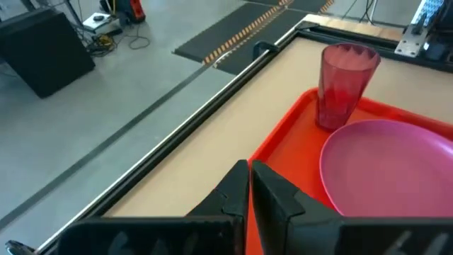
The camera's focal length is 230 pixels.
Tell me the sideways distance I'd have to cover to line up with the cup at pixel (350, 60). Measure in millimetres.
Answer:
Right: 209 millimetres
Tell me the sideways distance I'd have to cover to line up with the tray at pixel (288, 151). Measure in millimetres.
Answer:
Right: 111 millimetres
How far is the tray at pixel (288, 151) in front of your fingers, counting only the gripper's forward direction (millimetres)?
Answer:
331 millimetres
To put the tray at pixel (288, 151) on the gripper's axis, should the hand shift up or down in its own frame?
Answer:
Down
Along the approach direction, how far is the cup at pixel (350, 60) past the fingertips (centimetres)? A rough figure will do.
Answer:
34 centimetres
